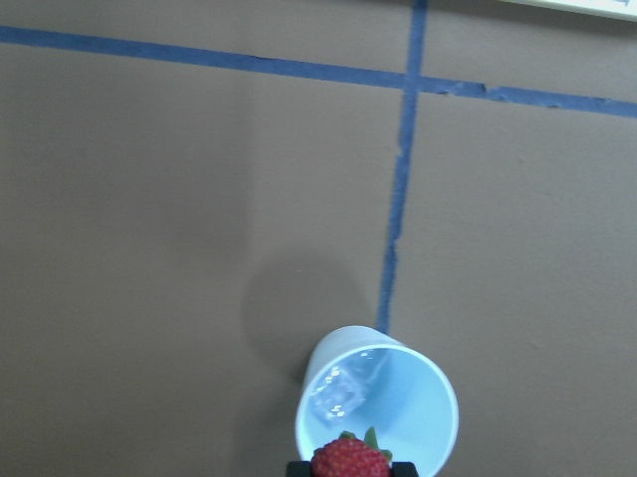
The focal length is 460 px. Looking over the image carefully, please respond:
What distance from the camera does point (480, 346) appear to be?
12.21 inches

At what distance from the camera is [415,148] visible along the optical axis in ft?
0.98

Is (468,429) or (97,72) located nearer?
(97,72)

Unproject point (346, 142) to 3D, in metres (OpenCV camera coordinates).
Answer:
(0.018, -0.063, 0.295)

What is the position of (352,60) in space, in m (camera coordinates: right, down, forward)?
(0.021, -0.114, 0.292)

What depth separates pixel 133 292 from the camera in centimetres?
28.9

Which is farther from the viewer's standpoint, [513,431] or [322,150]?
[513,431]

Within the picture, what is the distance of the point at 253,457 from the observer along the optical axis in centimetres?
30.1

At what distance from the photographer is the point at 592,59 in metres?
0.30

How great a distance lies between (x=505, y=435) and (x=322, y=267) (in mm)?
171

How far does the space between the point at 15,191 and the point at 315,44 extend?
204 millimetres

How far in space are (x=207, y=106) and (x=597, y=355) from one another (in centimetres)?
30.8

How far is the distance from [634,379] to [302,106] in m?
0.29

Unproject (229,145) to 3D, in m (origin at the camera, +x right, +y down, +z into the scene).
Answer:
(-0.056, -0.060, 0.289)

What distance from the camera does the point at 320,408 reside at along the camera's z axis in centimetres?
29.4

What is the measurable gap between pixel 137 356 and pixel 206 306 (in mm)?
53

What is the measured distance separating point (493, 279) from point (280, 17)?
0.22m

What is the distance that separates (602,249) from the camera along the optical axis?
313mm

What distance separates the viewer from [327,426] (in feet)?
0.94

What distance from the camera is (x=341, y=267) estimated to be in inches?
11.78

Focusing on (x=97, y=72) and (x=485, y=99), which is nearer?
(x=97, y=72)
